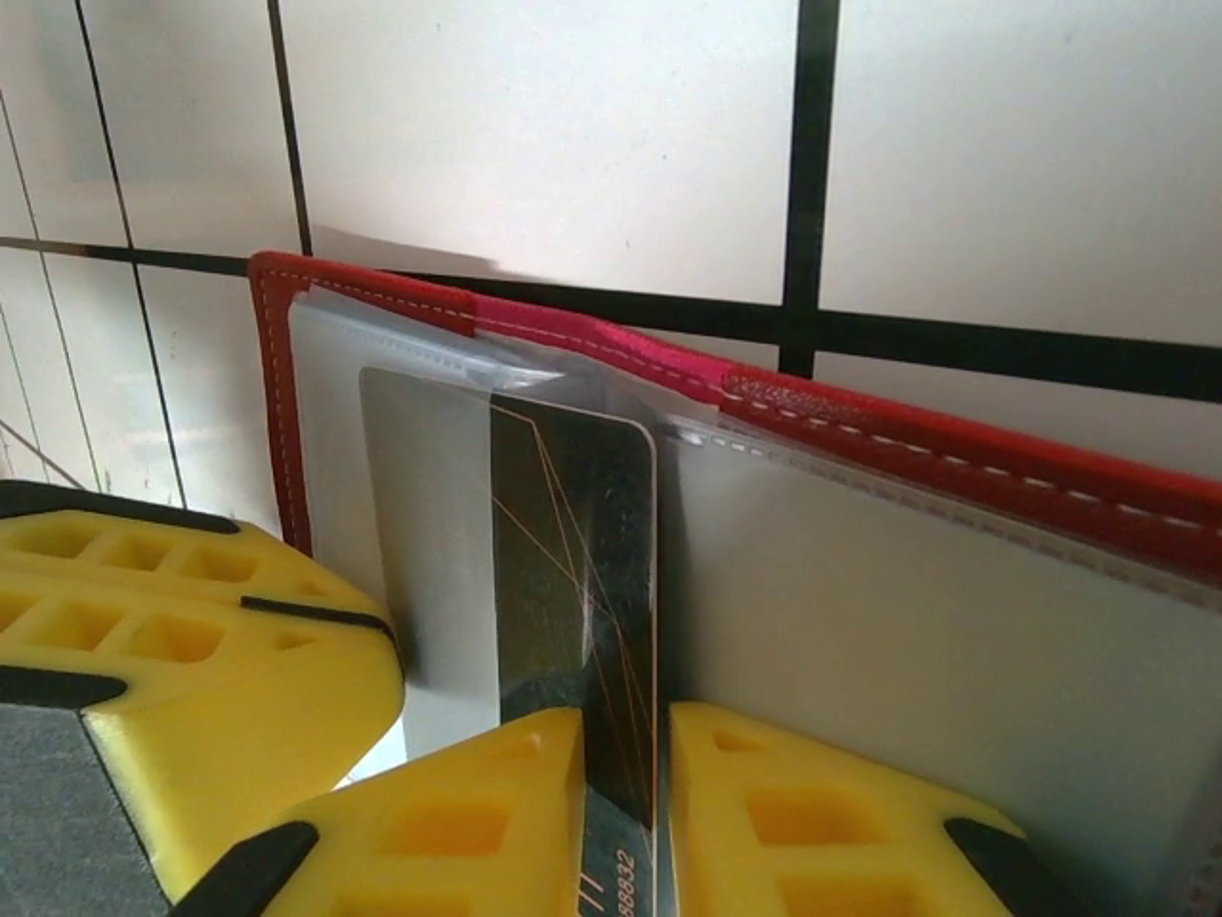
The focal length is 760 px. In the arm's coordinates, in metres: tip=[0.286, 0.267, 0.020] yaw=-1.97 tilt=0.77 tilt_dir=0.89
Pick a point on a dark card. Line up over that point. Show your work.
Dark card: at (575, 554)
Going straight down, the gripper lands at: (627, 745)
Gap right in the picture ~ -0.005 m
Gap up in the picture ~ 0.025 m
Picture right, in the arm's axes = (cos(yaw), sin(yaw)) = (cos(-1.97), sin(-1.97)) = (-0.389, -0.921)
Picture up, in the arm's axes = (-sin(yaw), cos(yaw)) = (0.921, -0.389)
Move = gap right * picture right + gap up * picture up = -0.005 * (-0.389, -0.921) + 0.025 * (0.921, -0.389) = (0.025, -0.005) m
Target = tip + move = (0.286, 0.267) + (0.025, -0.005) = (0.311, 0.262) m
Distance to move = sqrt(0.025**2 + (-0.005)**2) = 0.025 m
Lined up to begin with (within 0.02 m)? 0.025 >= 0.02, so no
